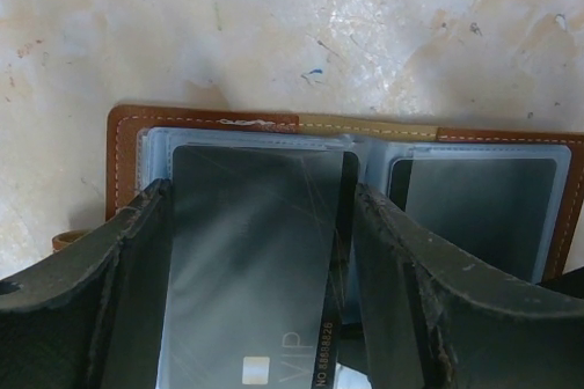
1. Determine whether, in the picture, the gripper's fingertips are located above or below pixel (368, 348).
Above.
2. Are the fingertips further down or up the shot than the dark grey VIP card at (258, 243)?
Up.
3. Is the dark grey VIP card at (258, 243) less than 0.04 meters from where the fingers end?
Yes.
